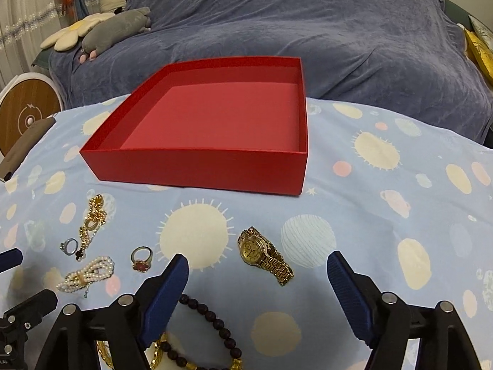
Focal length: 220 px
1. What gripper opening do I need for the gold metal wristwatch?
2.0 centimeters
2. which one is more distant the pale blue planet-print cloth or the big shallow red cardboard box
the big shallow red cardboard box
3. What is the longest dimension of the gold metal wristwatch?
5.1 centimeters
4. Depth of the gold metal wristwatch from the viewer?
15.6 centimeters
